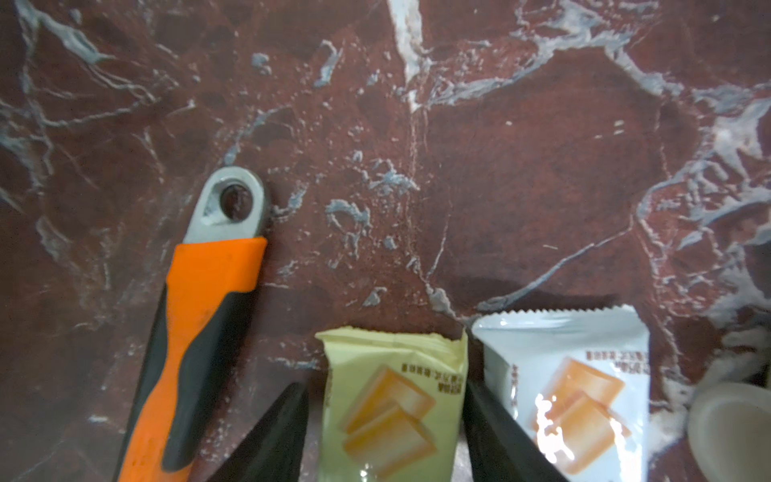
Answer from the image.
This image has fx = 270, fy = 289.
A point one quarter of the way from the green packet at (394, 390) toward the orange-handled wrench at (204, 308) lies on which side of the green packet at (394, 390), left or right?
Answer: Left
Suppose the frame were flipped horizontally; would the cream packet at (566, 362) then be leftward of the green packet at (394, 390)?
Answer: Yes
If the picture loses rows of pixels from its top, does the orange-handled wrench at (204, 308) outlast the green packet at (394, 390)?
Answer: No
